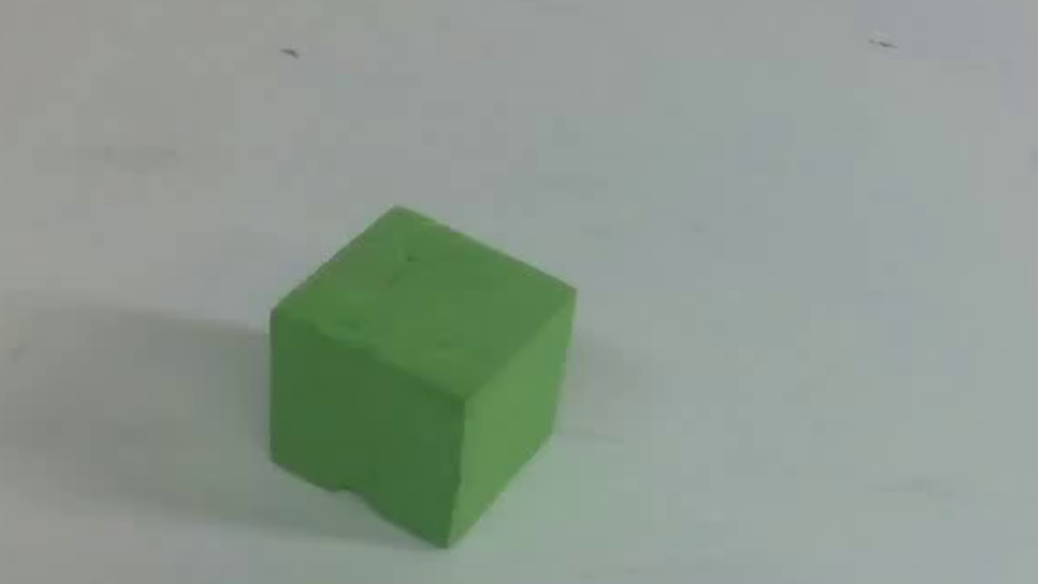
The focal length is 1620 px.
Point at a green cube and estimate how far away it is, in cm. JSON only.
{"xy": [426, 328], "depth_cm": 25.2}
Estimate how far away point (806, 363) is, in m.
0.32
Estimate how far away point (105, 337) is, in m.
0.29
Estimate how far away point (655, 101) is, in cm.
37.6
